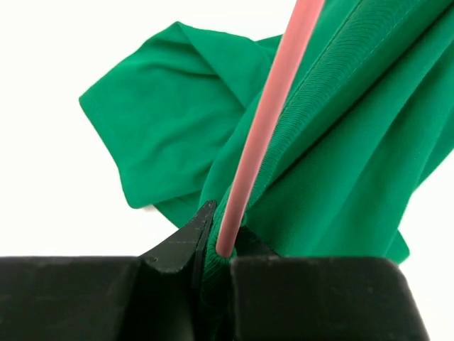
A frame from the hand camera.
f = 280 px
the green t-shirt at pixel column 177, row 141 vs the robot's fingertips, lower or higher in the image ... Higher
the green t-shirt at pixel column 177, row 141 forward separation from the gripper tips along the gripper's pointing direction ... 4.5 in
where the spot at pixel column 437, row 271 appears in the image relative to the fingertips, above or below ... Below
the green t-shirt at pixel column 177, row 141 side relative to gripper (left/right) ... Left
